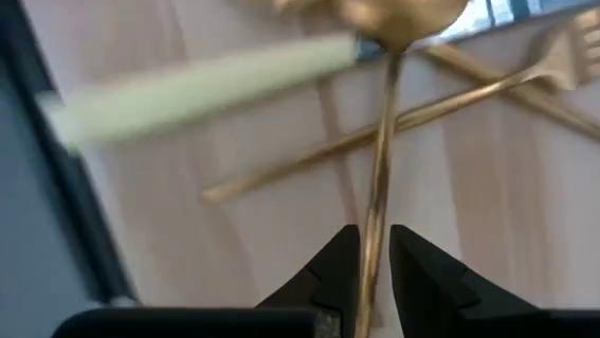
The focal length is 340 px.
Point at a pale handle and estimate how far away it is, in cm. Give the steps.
Pixel: (125, 109)
Opposite edges: (51, 125), (355, 59)
Apparent size = √((355 - 51)² + (125 - 59)²) = 311 px
Actual size ≈ 10.9 cm
Depth = focal length × actual size / apparent size = 340 × 10.9 / 311 = 11.9 cm
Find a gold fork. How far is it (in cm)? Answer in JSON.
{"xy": [591, 48], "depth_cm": 12.4}
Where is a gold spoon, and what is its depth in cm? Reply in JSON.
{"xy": [398, 15], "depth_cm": 11.3}
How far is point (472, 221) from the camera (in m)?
0.138
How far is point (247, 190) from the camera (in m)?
0.136
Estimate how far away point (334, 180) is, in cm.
13.5
